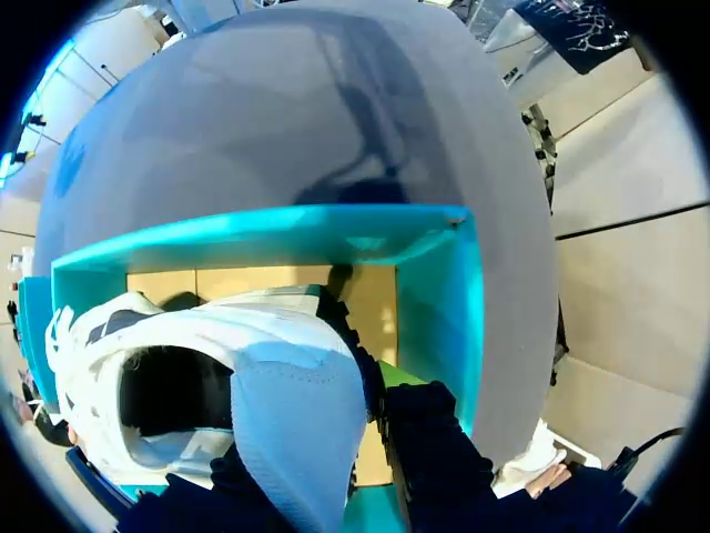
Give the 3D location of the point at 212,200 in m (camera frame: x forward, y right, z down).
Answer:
(0.225, -0.160, -0.082)

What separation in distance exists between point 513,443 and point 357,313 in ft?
1.077

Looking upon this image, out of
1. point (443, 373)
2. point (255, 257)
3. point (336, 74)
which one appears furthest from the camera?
point (336, 74)

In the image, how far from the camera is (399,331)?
8.25 inches

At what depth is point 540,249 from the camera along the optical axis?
23.2 centimetres

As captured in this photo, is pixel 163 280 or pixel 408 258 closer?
pixel 408 258

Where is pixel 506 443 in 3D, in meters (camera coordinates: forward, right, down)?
(0.221, 0.229, 0.256)

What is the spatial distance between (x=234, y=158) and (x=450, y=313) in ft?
0.889

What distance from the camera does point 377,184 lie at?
229mm

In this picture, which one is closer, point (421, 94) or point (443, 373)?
point (443, 373)

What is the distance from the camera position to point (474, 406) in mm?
83

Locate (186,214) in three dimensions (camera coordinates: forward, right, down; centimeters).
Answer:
(22.4, -19.8, -6.8)

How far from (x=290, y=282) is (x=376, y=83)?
0.276 metres

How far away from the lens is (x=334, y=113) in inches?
9.17

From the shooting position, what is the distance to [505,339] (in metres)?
0.226

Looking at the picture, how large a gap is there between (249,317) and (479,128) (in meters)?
0.335

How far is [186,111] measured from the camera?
0.230 m

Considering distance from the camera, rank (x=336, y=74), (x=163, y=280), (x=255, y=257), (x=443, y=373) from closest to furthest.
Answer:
(x=443, y=373) → (x=255, y=257) → (x=163, y=280) → (x=336, y=74)

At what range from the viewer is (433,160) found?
23.3 centimetres

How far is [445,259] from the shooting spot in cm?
10.5

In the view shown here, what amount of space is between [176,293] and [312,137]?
237 mm

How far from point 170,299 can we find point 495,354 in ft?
1.267
